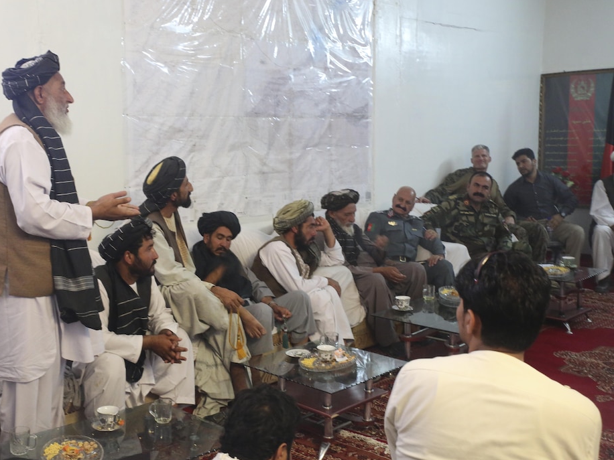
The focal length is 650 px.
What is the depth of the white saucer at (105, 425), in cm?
242.4
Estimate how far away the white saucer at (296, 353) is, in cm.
334.0
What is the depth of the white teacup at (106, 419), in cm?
243.9
